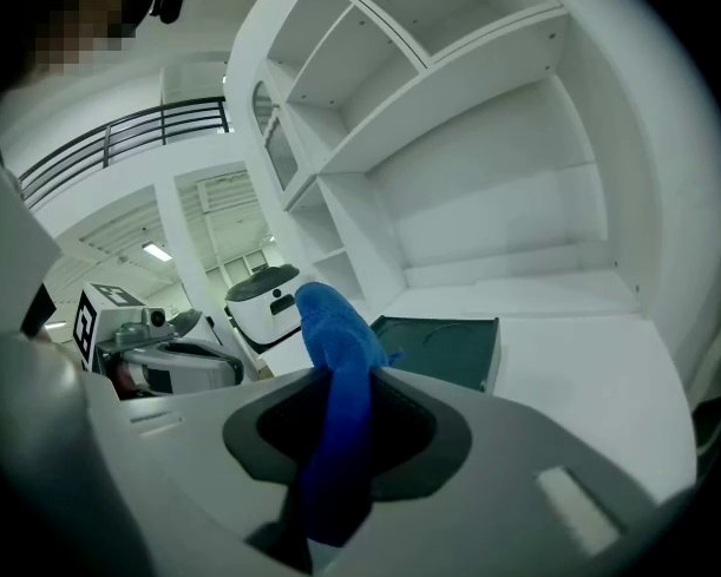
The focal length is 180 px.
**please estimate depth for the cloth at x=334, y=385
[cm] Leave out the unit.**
9.7

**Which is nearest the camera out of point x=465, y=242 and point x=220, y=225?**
point x=465, y=242

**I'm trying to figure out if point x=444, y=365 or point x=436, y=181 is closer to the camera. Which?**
point x=444, y=365

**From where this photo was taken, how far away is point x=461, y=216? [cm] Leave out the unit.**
50.1

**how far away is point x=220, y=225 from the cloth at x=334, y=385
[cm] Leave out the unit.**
426.8

